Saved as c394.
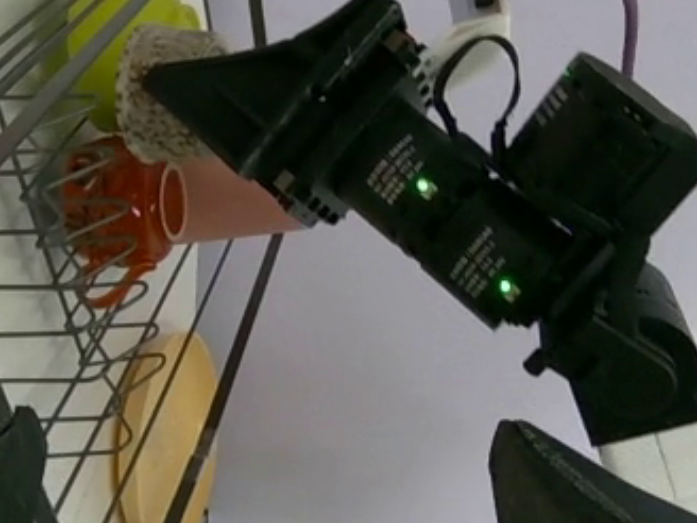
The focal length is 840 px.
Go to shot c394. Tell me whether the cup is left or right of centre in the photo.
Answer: left
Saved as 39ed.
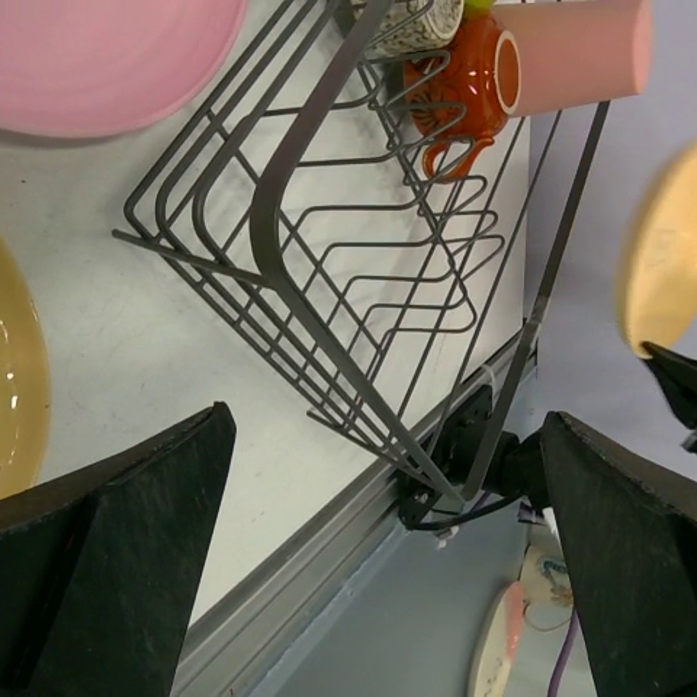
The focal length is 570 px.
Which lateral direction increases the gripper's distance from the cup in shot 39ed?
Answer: left
